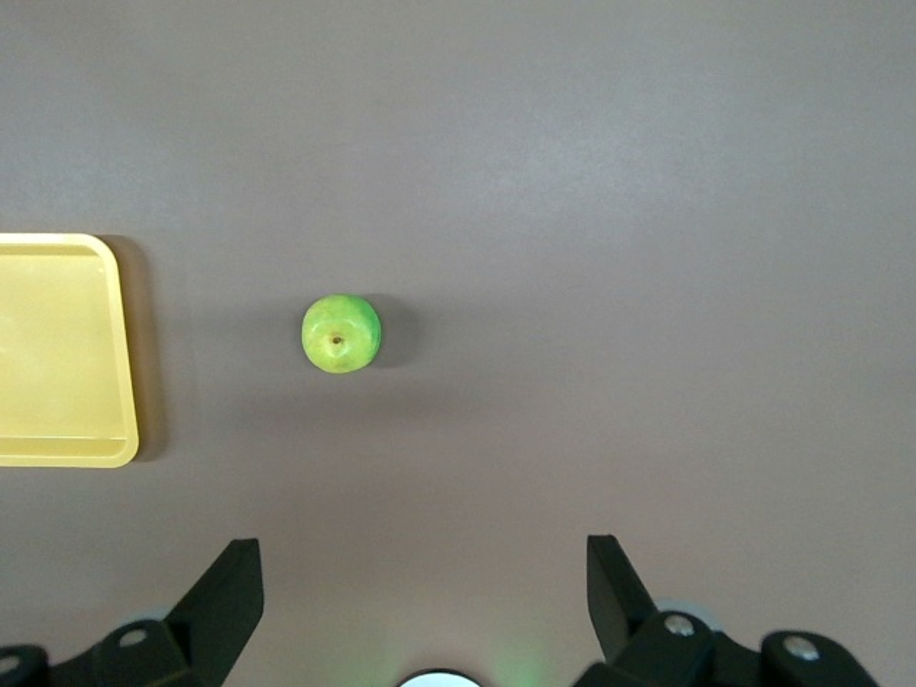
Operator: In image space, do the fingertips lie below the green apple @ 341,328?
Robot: Yes.
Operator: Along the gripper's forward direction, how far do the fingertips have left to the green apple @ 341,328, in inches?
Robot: 15.4 in along the approach axis.
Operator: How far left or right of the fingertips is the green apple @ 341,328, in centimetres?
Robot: Estimate: 10.4 cm to the left.
